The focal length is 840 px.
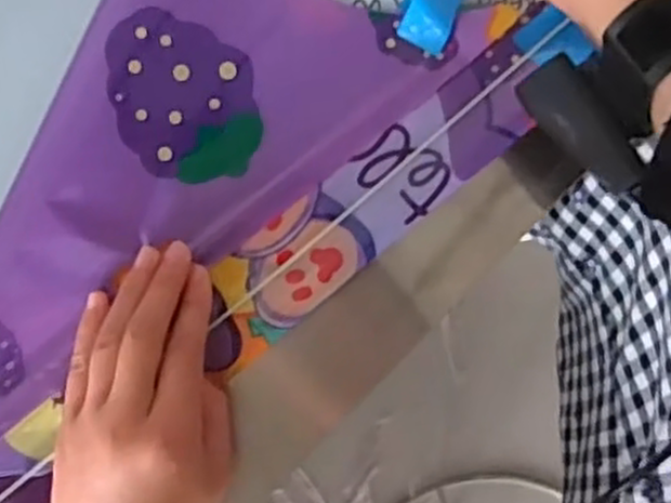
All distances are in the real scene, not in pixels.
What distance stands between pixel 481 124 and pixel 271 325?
5.82 inches

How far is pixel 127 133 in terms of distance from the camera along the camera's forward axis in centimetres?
42.2

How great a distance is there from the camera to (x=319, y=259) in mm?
432

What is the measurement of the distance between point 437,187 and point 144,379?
169mm

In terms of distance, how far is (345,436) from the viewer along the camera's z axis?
0.900 meters

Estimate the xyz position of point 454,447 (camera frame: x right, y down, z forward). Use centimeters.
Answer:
(12.6, 20.3, 90.4)

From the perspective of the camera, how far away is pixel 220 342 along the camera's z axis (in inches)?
17.00

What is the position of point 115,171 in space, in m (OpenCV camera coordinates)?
(-0.111, -0.041, 0.424)

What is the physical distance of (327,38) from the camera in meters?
0.434

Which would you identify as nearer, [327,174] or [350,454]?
[327,174]

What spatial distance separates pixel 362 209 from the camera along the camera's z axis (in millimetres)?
430

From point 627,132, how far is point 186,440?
24.4cm

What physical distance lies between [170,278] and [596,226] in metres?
0.239

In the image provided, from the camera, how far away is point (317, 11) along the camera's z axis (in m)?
0.432

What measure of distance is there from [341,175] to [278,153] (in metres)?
0.035

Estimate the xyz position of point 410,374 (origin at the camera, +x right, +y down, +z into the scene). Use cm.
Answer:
(8.1, 12.8, 90.4)

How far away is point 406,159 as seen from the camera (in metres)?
0.432

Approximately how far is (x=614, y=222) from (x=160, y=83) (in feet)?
0.844

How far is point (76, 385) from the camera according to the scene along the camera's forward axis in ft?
1.359

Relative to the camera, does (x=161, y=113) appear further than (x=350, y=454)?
No
